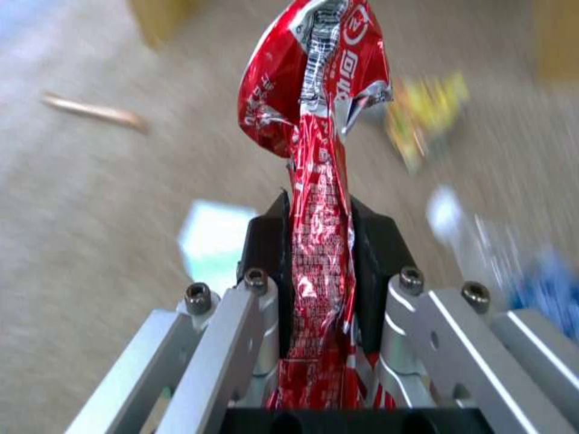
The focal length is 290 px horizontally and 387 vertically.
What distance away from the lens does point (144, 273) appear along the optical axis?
269 millimetres

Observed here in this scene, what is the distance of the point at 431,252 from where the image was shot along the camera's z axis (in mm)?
220

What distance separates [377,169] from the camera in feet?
0.858

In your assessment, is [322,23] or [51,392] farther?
[51,392]

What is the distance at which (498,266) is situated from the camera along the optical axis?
20.5 centimetres

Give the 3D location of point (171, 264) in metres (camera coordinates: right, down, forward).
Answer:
(-0.108, 0.034, 0.266)

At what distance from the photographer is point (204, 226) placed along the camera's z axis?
27.6cm

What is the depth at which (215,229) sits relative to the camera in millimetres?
271

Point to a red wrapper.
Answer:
(316, 121)

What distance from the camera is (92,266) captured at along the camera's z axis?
0.286 metres

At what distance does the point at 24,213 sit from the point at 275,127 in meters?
0.376

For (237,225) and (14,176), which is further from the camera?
(14,176)

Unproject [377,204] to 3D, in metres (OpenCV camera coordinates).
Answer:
(0.076, -0.008, 0.247)

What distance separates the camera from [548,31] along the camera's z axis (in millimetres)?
285

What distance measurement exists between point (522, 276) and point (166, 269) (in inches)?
11.22

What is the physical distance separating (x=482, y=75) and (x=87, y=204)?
1.420 ft

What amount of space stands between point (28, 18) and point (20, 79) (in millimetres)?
188

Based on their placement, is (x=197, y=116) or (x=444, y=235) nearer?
(x=444, y=235)
